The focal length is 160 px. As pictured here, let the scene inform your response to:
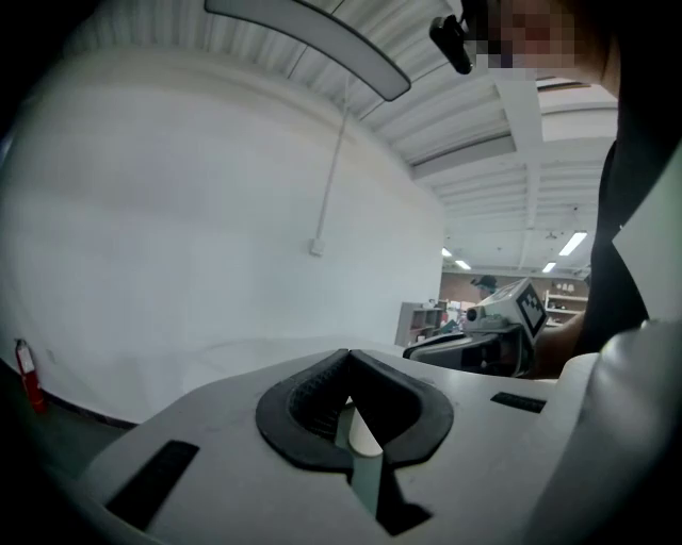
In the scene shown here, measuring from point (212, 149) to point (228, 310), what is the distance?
2.887 feet

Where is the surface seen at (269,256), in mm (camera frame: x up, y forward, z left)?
(83, 829, 402)

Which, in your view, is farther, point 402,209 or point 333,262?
point 402,209

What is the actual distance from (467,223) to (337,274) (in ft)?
8.144

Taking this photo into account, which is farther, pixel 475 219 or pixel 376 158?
pixel 475 219

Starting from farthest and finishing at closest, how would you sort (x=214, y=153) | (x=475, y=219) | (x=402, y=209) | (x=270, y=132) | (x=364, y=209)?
(x=475, y=219), (x=402, y=209), (x=364, y=209), (x=270, y=132), (x=214, y=153)

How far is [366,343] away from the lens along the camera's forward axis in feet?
3.308

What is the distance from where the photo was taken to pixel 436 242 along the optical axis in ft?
6.088

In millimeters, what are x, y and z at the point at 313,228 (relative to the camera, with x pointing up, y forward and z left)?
(266, 968, 180)

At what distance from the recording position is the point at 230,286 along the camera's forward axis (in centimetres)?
72.3

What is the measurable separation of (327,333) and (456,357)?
3.296ft

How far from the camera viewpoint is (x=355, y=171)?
112.2 cm

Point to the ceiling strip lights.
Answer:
[571,243]

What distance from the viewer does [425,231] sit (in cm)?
170.0

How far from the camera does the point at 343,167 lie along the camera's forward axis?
106.2 cm

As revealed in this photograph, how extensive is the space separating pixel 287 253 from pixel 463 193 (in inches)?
84.29

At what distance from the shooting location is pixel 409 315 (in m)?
1.409

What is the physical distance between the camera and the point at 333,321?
3.516 feet
